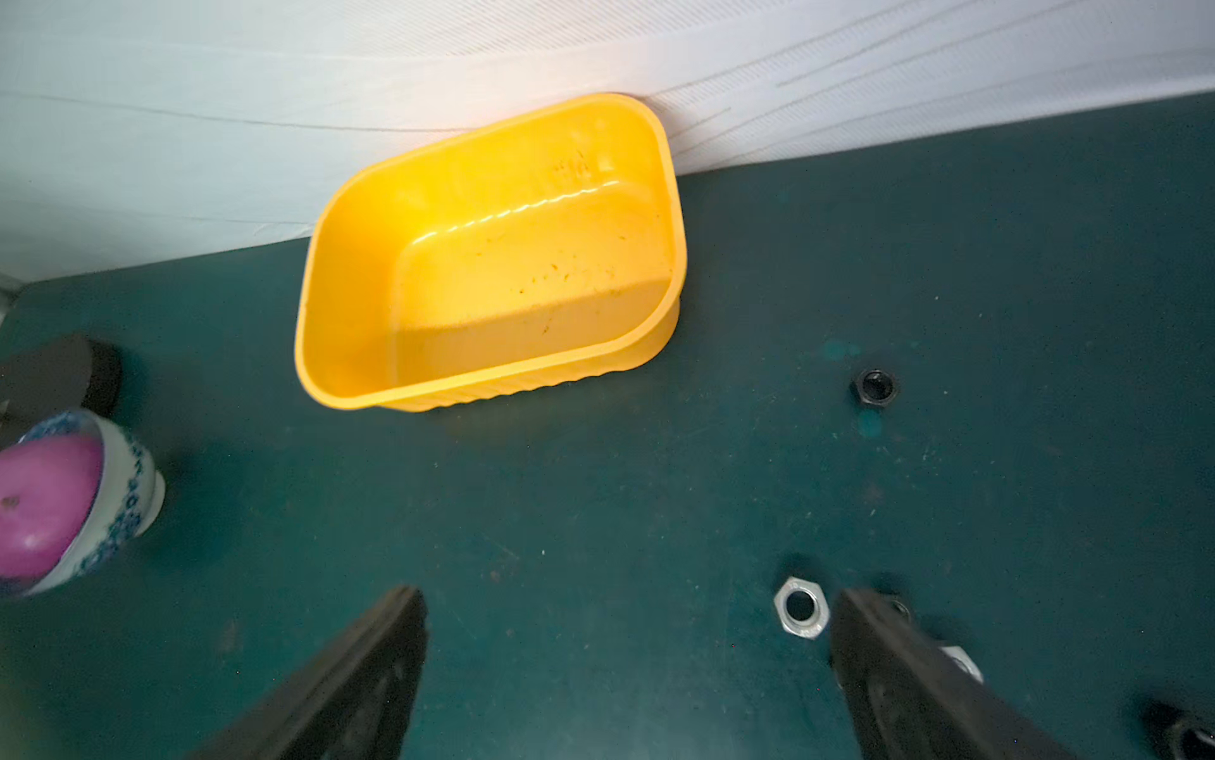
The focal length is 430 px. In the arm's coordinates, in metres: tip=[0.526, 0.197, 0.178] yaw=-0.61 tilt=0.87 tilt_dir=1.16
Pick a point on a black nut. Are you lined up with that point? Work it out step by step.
Black nut: pixel (875, 386)
Where the gripper would land if lowered vertically: (679, 583)
Gap right in the picture ≈ 0.117 m
Gap up in the picture ≈ 0.098 m
Picture right, in the arm's axes = (cos(yaw), sin(yaw)) = (cos(-0.61), sin(-0.61)) = (0.820, -0.573)
Picture up, in the arm's axes = (-sin(yaw), cos(yaw)) = (0.573, 0.820)
Move = gap right × picture right + gap up × picture up = 0.117 × (0.820, -0.573) + 0.098 × (0.573, 0.820) = (0.152, 0.013) m
Goal = tip + move = (0.526, 0.197) + (0.152, 0.013) = (0.678, 0.210) m
Length of the move = √(0.152² + 0.013²) = 0.153 m
Lined up (within 0.02 m)? 0.153 ≥ 0.02, so no
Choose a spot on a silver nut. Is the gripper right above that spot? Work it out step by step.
Silver nut: pixel (807, 629)
Where the gripper would land if lowered vertically: (679, 583)
Gap right in the picture ≈ 0.063 m
Gap up in the picture ≈ -0.018 m
Picture right, in the arm's axes = (cos(yaw), sin(yaw)) = (cos(-0.61), sin(-0.61)) = (0.820, -0.573)
Picture up, in the arm's axes = (-sin(yaw), cos(yaw)) = (0.573, 0.820)
Move = gap right × picture right + gap up × picture up = 0.063 × (0.820, -0.573) + (-0.018) × (0.573, 0.820) = (0.041, -0.051) m
Goal = tip + move = (0.526, 0.197) + (0.041, -0.051) = (0.567, 0.146) m
Length of the move = √(0.041² + (-0.051)²) = 0.065 m
Lined up (within 0.02 m)? 0.065 ≥ 0.02, so no
